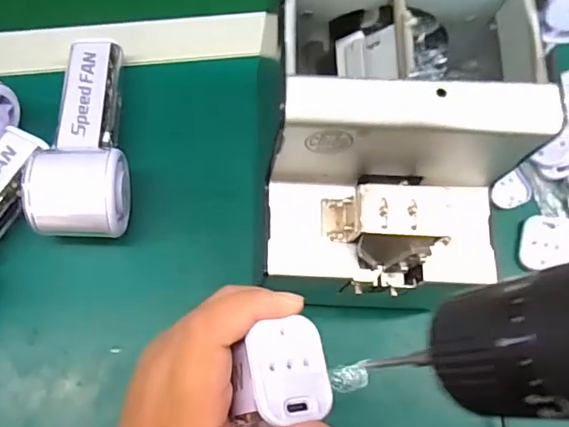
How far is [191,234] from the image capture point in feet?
1.188

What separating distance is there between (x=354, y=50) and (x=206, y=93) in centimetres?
13.3

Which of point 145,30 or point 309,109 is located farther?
point 145,30

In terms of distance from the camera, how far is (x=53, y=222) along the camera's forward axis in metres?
0.305

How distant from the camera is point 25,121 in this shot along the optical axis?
359 millimetres

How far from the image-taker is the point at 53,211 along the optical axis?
300 millimetres

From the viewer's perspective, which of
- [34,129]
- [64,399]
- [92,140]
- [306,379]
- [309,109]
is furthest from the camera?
[34,129]

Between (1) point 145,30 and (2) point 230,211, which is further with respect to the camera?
(1) point 145,30

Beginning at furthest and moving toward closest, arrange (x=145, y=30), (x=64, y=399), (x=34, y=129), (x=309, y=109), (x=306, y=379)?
1. (x=145, y=30)
2. (x=34, y=129)
3. (x=64, y=399)
4. (x=309, y=109)
5. (x=306, y=379)

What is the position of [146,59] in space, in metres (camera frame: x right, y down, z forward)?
(-0.113, -0.123, 0.400)

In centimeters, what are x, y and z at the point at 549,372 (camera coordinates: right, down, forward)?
(5.4, 3.4, 11.4)

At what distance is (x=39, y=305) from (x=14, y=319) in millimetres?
19

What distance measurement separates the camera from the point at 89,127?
33.2 centimetres

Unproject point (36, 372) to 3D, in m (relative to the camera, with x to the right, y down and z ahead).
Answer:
(-0.163, 0.103, 0.302)

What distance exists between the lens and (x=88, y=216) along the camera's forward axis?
301 mm

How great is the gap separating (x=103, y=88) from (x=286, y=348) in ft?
0.824

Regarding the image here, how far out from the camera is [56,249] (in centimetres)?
32.3

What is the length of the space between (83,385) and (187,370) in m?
0.166

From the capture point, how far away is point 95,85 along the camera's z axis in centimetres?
34.9

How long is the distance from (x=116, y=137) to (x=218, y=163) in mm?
77

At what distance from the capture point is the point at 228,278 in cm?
36.5

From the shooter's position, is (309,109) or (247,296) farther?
(309,109)

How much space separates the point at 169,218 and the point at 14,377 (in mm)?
150
